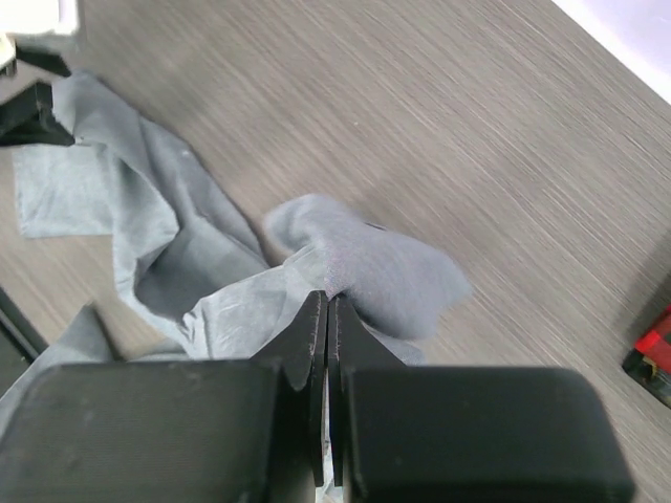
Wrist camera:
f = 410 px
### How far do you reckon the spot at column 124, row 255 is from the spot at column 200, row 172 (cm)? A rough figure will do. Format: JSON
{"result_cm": 13}

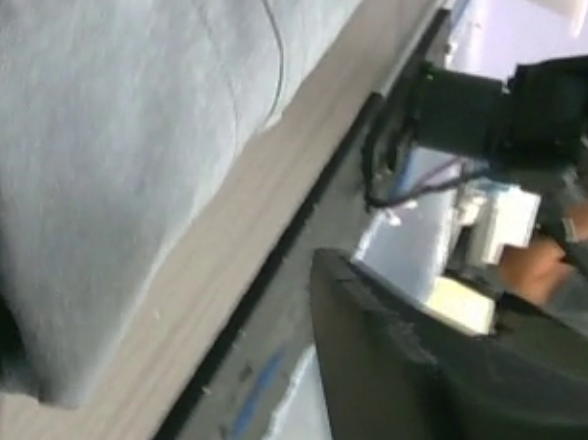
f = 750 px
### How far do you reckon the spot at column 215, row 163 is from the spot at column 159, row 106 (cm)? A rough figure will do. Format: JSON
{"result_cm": 3}

